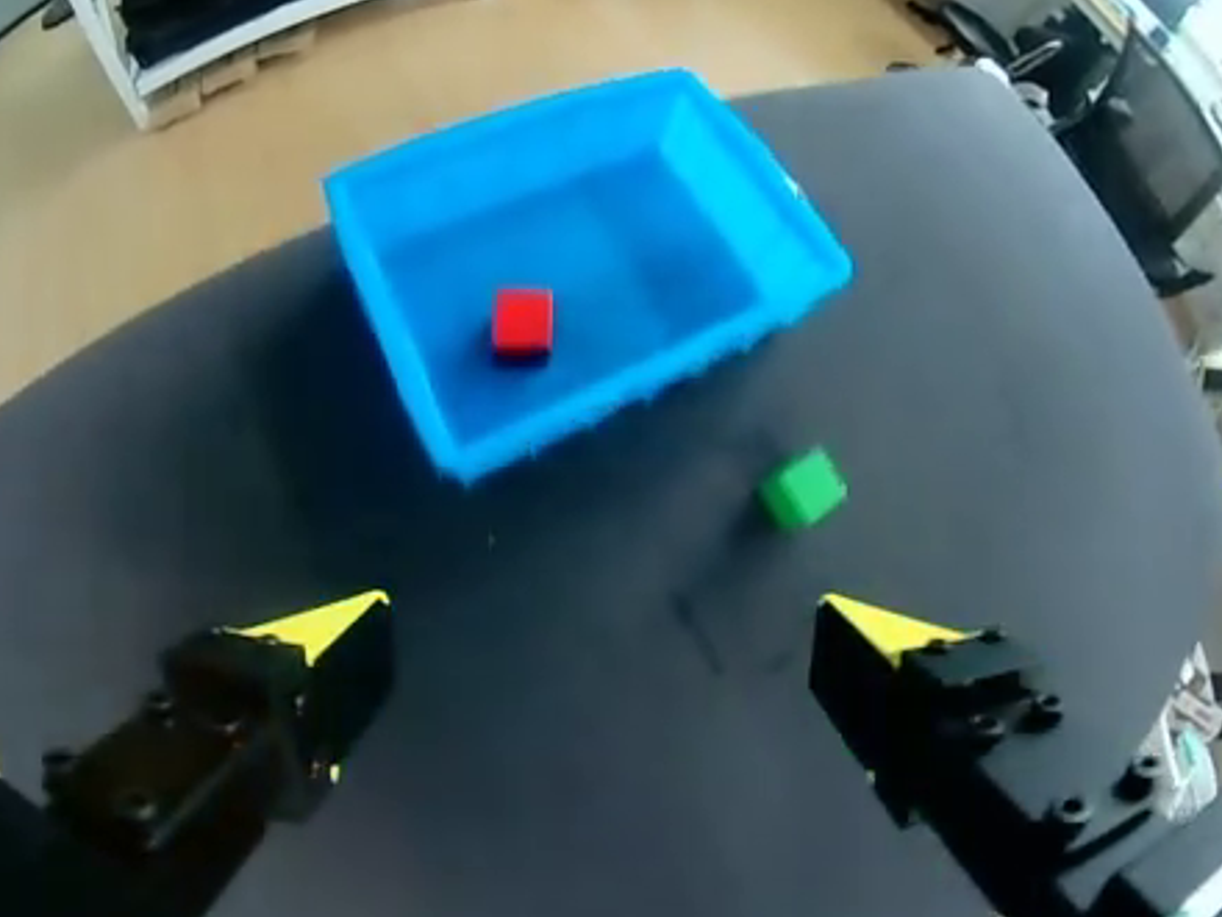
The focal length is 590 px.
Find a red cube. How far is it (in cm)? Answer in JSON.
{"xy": [523, 326], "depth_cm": 28.5}
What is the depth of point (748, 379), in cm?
32.9
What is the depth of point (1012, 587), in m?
0.31
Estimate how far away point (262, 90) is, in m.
1.23
